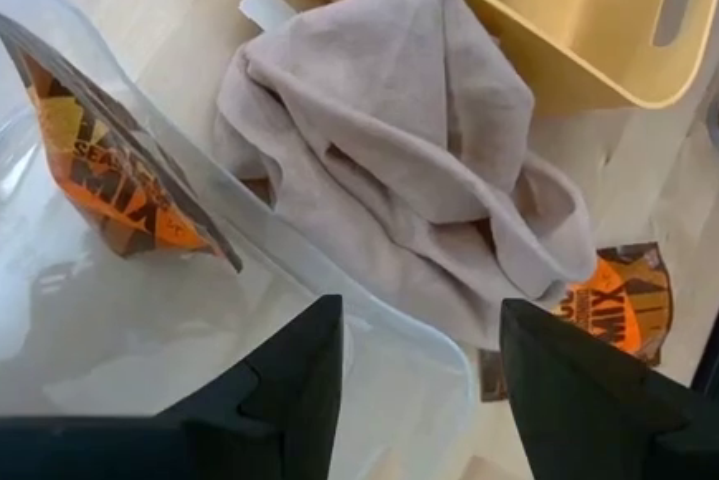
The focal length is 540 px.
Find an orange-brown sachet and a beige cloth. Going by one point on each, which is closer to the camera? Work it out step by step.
Orange-brown sachet: at (118, 176), depth ≈ 17.0 cm
Beige cloth: at (376, 95), depth ≈ 19.2 cm
Compare the depths: 17.0 < 19.2
Closer: orange-brown sachet
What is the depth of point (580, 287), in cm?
30.5
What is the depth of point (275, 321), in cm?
24.9
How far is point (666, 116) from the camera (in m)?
0.35
